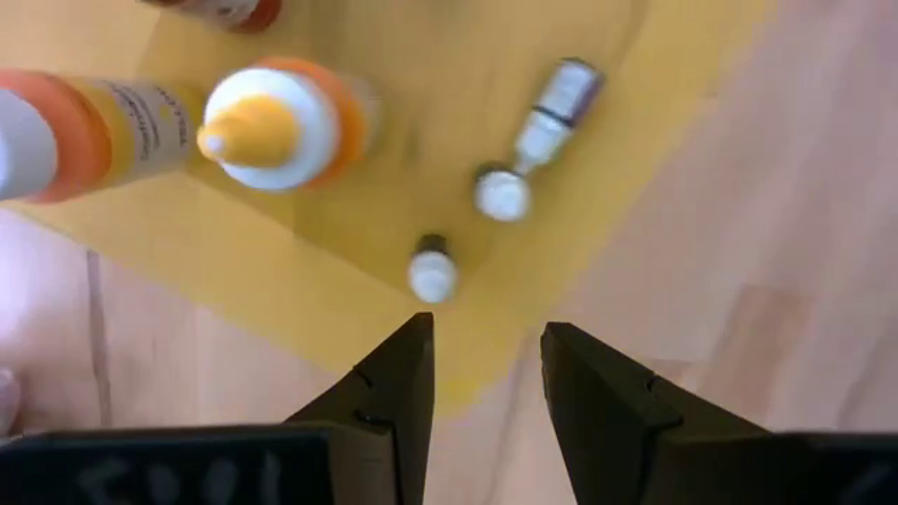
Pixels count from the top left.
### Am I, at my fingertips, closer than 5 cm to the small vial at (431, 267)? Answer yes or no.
no

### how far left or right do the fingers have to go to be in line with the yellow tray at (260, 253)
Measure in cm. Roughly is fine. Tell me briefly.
Maybe 10 cm left.

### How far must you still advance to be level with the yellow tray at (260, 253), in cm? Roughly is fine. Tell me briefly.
Estimated 10 cm.

